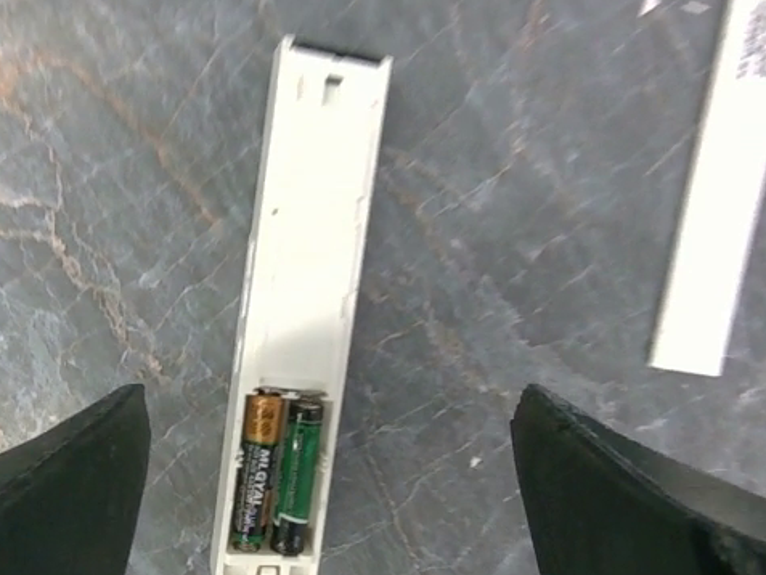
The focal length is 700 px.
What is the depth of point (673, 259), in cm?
23.7
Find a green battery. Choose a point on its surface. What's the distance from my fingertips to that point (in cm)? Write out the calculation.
Where the fingertips would meet: pixel (331, 397), depth ≈ 15.0 cm
Green battery: pixel (305, 408), depth ≈ 19.1 cm
Ahead = object depth - fingertip depth = 19.1 - 15.0 = 4.1 cm
Right of the fingertips ≈ -0.7 cm
Down from the fingertips ≈ 0.8 cm
Distance = √(ahead² + right² + down²) = √(4.1² + (-0.7)² + 0.8²) = 4.2 cm
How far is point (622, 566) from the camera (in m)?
0.092
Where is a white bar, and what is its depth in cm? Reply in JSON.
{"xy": [718, 248], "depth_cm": 23.9}
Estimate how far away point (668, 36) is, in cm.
22.6
